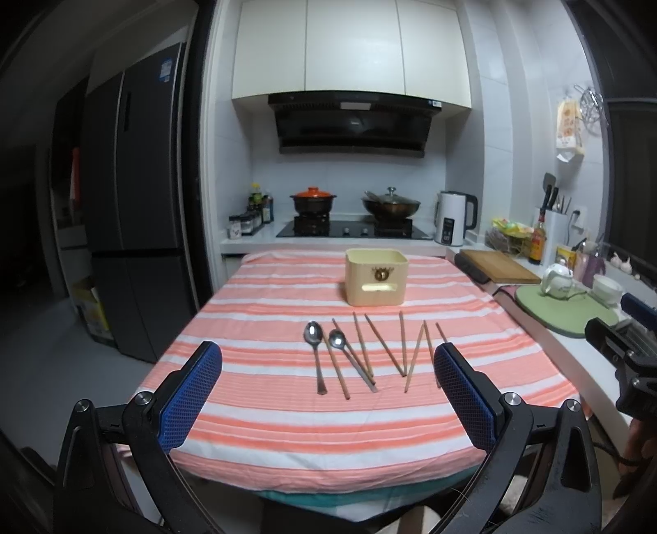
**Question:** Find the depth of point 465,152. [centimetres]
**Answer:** 115.9

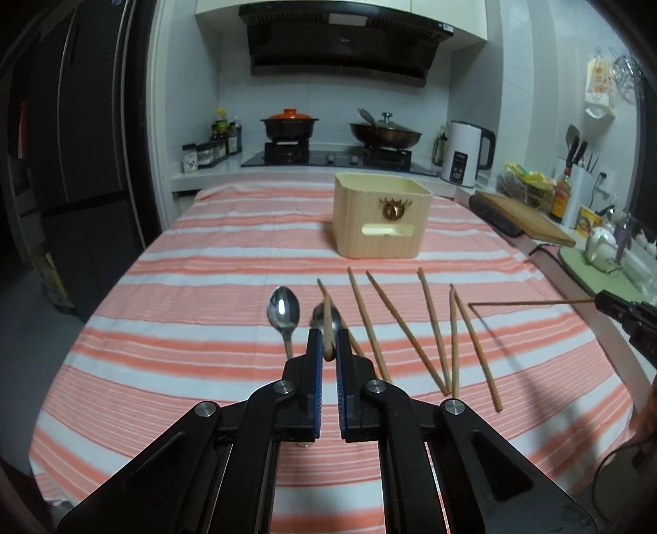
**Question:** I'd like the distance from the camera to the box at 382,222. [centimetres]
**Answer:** 41.1

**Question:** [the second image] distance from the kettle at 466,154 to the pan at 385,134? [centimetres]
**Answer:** 32.7

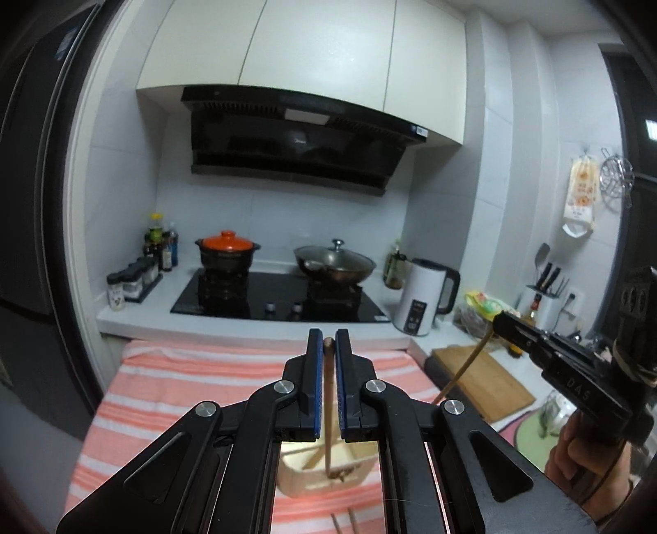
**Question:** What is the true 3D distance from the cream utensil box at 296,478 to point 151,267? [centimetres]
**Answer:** 89.0

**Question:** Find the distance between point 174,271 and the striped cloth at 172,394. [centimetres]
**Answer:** 68.0

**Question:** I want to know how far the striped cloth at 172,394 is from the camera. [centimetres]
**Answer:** 45.6

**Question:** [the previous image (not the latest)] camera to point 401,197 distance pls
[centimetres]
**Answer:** 38.8

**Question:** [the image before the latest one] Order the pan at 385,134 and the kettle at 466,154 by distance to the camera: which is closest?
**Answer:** kettle

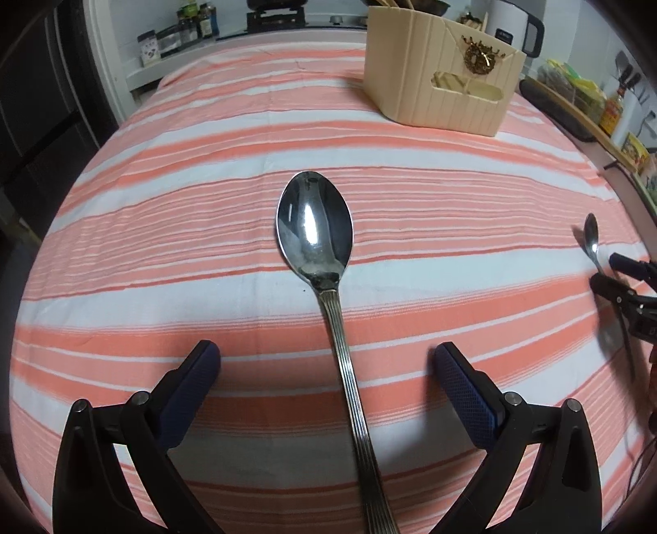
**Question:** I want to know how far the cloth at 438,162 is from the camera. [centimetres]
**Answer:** 18.5

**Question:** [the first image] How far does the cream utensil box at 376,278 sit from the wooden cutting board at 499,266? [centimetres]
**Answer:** 49.3

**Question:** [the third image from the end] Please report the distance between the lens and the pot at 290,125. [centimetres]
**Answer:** 89.5

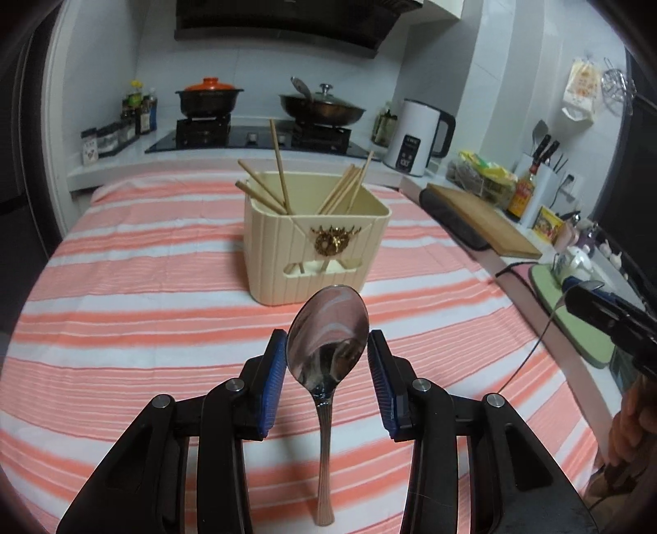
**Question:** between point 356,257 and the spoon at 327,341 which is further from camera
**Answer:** point 356,257

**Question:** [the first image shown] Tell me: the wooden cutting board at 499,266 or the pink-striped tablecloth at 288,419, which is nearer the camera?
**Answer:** pink-striped tablecloth

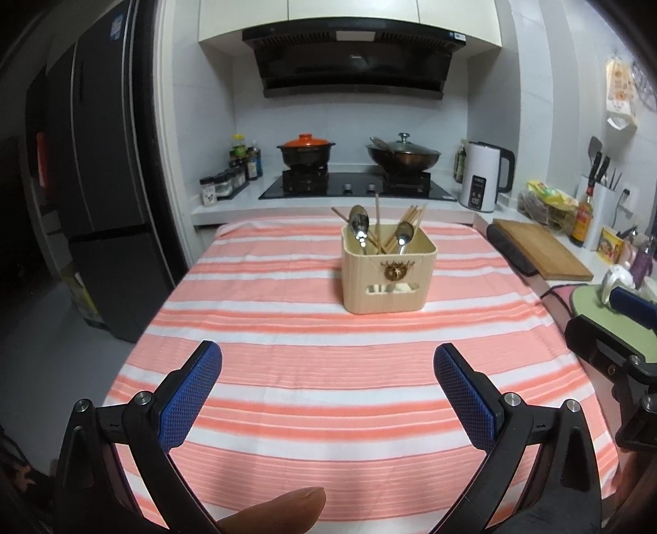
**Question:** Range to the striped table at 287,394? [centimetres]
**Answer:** 32.7

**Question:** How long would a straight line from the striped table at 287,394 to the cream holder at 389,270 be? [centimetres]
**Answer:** 25.1

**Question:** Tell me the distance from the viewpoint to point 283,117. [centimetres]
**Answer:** 114.5

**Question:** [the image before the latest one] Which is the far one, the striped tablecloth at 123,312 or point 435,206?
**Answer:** point 435,206

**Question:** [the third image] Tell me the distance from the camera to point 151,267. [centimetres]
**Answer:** 81.4

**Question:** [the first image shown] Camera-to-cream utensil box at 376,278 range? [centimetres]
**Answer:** 65.0

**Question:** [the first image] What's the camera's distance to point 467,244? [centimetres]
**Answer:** 109.6

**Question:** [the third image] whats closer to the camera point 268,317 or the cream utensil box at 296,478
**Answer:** cream utensil box at 296,478

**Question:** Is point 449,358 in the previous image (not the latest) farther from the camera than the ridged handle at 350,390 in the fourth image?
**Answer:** Yes

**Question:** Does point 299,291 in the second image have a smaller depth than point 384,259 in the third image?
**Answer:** Yes

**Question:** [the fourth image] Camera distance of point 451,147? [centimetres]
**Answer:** 19.9

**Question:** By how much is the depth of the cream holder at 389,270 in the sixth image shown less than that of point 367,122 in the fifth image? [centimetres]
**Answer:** 73.1

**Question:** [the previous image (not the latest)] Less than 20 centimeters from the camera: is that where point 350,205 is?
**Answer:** No

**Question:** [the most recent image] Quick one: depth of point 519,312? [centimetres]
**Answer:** 41.8

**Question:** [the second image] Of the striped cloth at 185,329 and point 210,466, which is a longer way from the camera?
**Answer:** striped cloth at 185,329

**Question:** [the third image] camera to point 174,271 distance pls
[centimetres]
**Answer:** 98.4

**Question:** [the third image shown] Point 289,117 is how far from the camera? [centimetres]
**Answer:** 80.3

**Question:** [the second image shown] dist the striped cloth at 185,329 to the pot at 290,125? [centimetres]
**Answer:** 90.1

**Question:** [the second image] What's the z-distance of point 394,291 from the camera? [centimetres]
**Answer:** 37.1

